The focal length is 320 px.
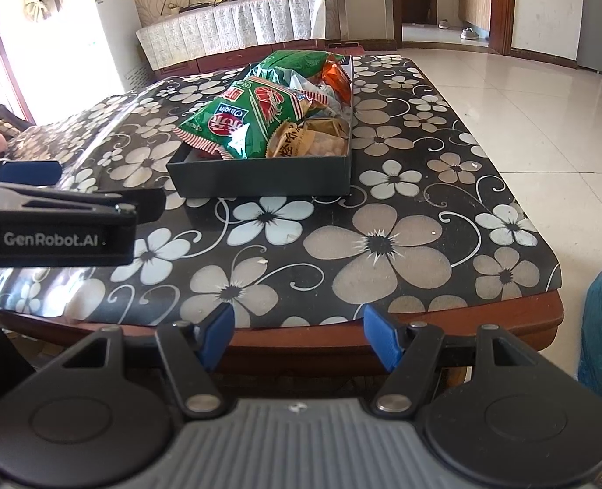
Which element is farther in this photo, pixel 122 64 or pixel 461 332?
pixel 122 64

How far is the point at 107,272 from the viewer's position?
0.832 ft

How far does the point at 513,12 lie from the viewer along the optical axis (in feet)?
5.294

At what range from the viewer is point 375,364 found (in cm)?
19.5

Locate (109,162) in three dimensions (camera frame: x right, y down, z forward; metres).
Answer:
(-0.268, -0.112, 0.387)

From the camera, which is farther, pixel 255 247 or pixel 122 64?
pixel 122 64

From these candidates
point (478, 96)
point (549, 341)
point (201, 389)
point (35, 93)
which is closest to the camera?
point (201, 389)

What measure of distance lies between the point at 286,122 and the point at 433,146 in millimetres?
158

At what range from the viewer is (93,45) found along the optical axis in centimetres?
140.1

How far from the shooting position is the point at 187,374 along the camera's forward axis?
65mm

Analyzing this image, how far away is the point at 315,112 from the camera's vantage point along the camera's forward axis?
33.0 cm

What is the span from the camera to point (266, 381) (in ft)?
0.679

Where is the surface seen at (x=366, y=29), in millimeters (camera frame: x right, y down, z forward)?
(471, -1516, 1907)

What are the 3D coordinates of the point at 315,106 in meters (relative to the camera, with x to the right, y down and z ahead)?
(0.016, -0.146, 0.324)

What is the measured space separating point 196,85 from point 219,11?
4.754 ft

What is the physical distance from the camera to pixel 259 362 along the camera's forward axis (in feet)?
0.663

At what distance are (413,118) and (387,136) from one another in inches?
2.29

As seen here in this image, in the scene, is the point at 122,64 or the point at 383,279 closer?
the point at 383,279

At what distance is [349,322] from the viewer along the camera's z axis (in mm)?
198

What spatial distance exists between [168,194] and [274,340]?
20.8cm

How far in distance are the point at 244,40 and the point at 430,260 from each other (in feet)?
6.413

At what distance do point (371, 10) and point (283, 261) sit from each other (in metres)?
2.305

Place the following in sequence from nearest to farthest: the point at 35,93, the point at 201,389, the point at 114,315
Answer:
the point at 201,389, the point at 114,315, the point at 35,93
